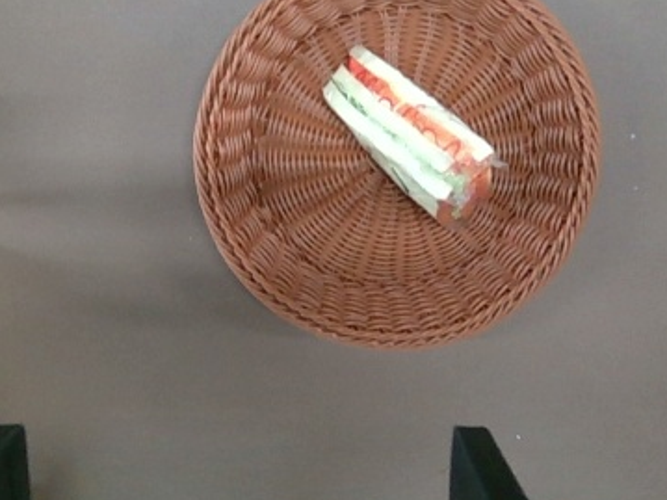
Query: How far must the end effector move forward until its tips are level with the basket seen at [277, 218]?
Result: 41.7 centimetres
Query: Should the TCP slide left or right to align with the sandwich seen at [409, 134]?
Result: Right
Query: If the hand keeps moving straight where it points, how far until the fingertips are level with the sandwich seen at [409, 134]?
Result: 32.6 centimetres
Query: Vertically, in the tool's frame, how far is it from the tool tip's line to the sandwich seen at [409, 134]?
Result: 4.7 centimetres up
